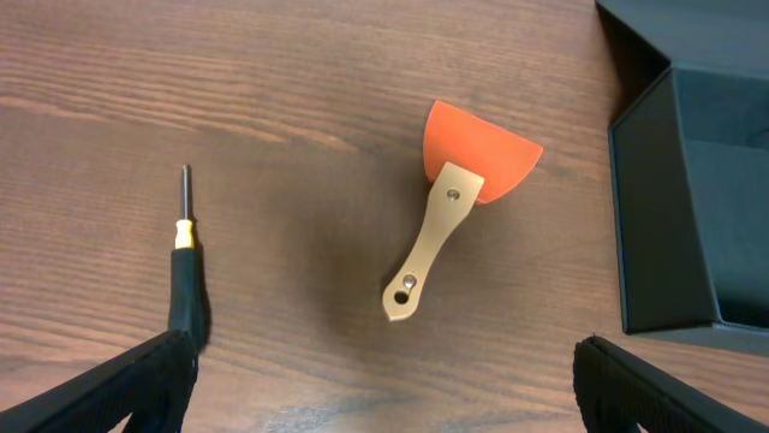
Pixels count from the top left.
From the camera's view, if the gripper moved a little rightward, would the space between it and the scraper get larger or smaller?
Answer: smaller
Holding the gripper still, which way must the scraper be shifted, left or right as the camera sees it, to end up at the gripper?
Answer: left
